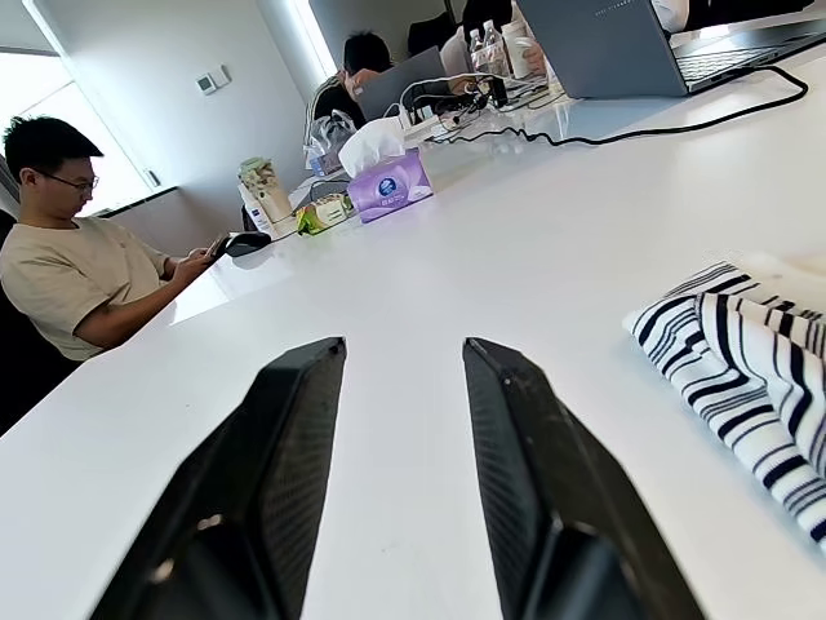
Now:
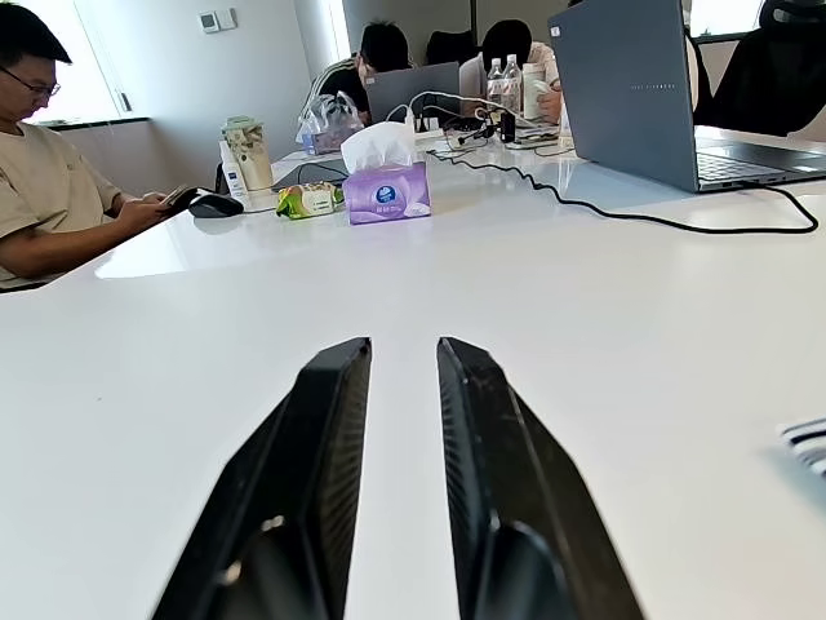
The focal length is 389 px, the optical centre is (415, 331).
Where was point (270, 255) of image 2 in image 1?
[300, 268]
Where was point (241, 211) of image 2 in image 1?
[270, 241]
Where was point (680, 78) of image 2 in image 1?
out of view
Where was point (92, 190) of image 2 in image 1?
[145, 260]
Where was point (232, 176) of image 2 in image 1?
[256, 213]
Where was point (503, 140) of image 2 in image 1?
[497, 105]
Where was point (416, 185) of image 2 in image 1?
[412, 170]
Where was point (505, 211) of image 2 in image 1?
[502, 169]
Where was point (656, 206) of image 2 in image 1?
[648, 119]
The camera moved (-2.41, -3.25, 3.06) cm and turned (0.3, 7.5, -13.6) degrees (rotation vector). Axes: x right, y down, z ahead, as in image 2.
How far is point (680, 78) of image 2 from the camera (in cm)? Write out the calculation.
In image 1: out of view, so can't triangulate
Depth by eye: about 42.1 cm
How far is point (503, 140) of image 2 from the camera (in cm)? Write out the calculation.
In image 1: (497, 105)
Lens distortion: small
Without the rotation = (497, 105) rotated by (-0.3, -7.5, 13.6) degrees = (494, 133)
Parallax in x = 494 - 503 = -9 px, too small to triangulate
Depth by eye: about 106.8 cm
